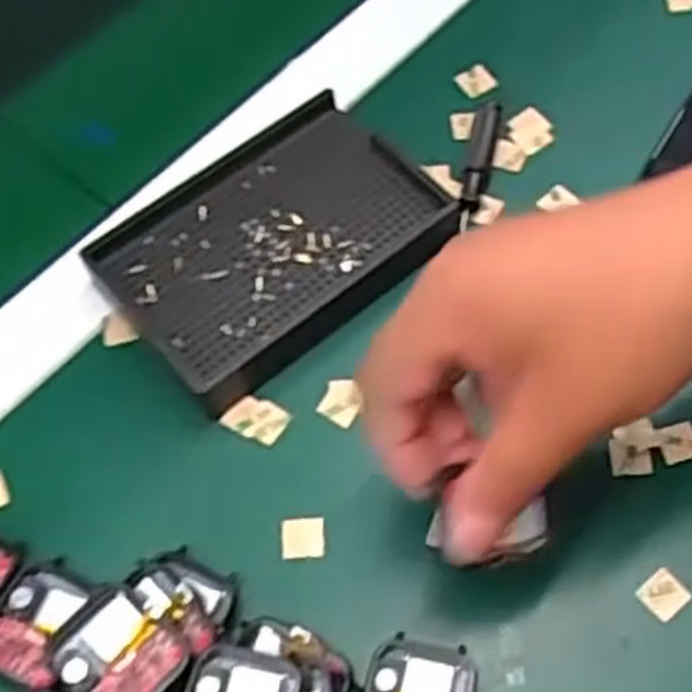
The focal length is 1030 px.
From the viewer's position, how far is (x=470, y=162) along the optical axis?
0.467m

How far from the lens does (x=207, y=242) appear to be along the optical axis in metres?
0.450

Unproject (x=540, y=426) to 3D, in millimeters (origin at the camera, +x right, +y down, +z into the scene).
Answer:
(59, 24, 308)

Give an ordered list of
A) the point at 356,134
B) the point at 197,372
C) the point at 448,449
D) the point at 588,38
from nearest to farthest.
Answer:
the point at 448,449, the point at 197,372, the point at 356,134, the point at 588,38

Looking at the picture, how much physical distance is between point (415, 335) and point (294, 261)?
135 mm

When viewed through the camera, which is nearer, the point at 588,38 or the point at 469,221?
the point at 469,221

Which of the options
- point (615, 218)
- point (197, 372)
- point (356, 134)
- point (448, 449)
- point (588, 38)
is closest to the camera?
point (615, 218)

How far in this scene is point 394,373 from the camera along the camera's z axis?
32.3 centimetres

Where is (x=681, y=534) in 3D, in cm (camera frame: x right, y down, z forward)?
(12.8, 7.2, 38.5)

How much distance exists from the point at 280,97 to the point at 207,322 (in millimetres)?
154

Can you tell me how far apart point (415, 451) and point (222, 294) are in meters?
0.137

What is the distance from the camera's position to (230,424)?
0.423 meters

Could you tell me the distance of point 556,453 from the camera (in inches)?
12.24

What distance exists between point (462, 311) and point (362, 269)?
0.130 meters

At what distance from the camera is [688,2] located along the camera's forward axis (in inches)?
20.22

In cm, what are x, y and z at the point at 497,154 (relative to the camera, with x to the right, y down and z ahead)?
(7.0, -8.8, 47.2)

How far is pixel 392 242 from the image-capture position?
0.436 meters

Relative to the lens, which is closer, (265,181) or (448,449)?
(448,449)

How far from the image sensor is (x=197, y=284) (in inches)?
17.32

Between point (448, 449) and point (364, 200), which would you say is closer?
point (448, 449)

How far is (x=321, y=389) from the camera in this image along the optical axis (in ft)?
1.391

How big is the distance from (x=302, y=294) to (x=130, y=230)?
0.081 m

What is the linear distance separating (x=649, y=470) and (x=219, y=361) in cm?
17.7
